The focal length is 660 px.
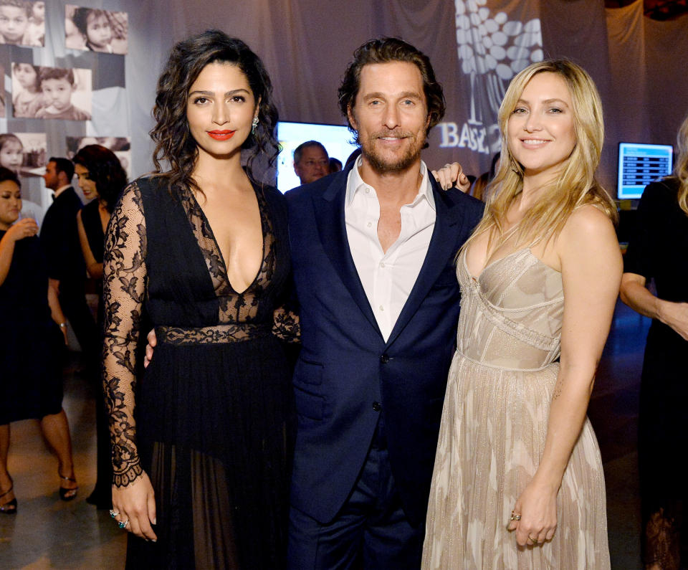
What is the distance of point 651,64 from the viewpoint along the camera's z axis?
10.1 metres

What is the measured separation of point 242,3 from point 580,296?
16.6 ft

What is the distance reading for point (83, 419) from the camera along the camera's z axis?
4.98 meters

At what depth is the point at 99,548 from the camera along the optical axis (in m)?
3.10

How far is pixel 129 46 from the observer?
544 centimetres

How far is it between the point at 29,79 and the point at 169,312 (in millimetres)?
4381

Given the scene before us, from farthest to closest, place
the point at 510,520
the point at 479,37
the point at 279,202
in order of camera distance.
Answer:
the point at 479,37
the point at 279,202
the point at 510,520

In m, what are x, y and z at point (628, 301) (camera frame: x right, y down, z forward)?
(1.02, 0.06, 2.39)

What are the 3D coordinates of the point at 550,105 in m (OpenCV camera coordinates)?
(0.55, -0.48, 1.76)

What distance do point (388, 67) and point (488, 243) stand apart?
635mm

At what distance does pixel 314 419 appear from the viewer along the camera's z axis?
1.89m

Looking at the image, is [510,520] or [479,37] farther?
[479,37]

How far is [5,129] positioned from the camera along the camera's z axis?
526 cm

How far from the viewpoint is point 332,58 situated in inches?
251

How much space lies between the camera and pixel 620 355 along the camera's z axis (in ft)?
22.2

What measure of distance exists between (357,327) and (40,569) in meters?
2.08

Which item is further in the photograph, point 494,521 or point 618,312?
point 618,312

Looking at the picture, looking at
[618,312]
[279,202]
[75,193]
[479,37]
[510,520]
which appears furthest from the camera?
[618,312]

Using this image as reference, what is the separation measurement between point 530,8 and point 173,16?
4.57m

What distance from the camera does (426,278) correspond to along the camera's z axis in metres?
1.84

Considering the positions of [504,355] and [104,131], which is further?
[104,131]

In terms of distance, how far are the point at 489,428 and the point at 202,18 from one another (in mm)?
4854

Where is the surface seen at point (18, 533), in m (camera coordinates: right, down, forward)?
(-1.59, 1.22, 3.25)
